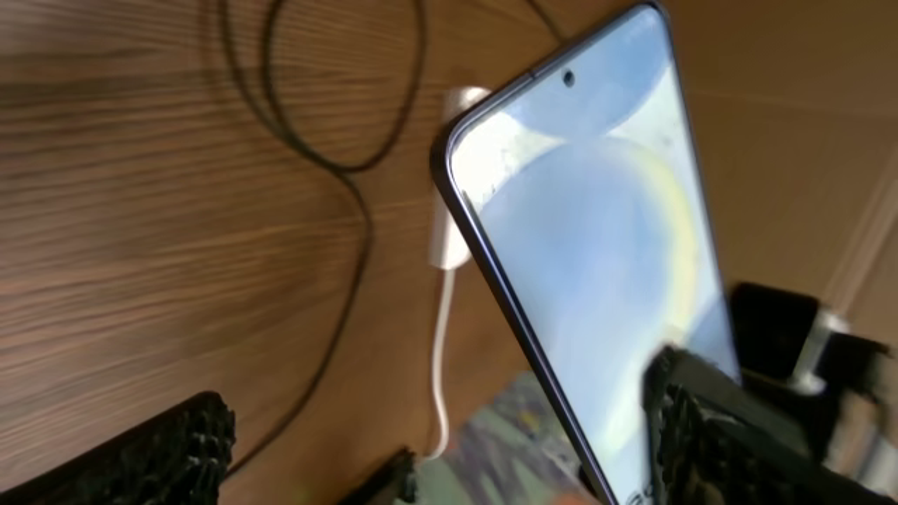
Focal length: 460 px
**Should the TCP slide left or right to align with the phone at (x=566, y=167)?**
right

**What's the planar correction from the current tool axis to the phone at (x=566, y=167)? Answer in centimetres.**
right 2.9 cm / up 4.2 cm

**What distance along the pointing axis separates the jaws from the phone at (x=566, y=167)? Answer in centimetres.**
3.9 cm

